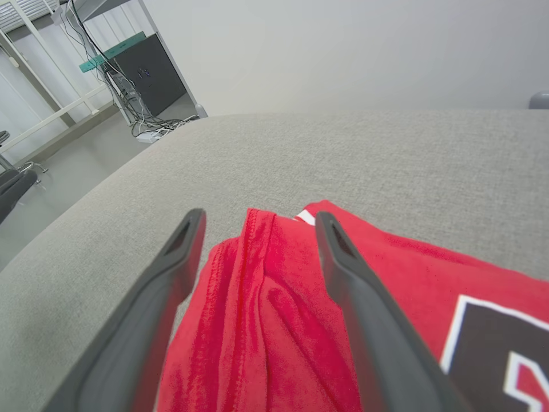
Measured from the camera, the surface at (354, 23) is 21.6 in away.
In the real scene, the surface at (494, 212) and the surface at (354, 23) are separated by 20.6 in, point to point.
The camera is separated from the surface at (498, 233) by 6.6 in.
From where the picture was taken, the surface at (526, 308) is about 4.1 in away.
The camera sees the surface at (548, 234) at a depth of 6.2 in.
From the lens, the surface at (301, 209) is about 9.3 in away.
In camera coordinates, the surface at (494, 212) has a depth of 7.0 in.
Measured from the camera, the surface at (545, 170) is 7.6 in away.
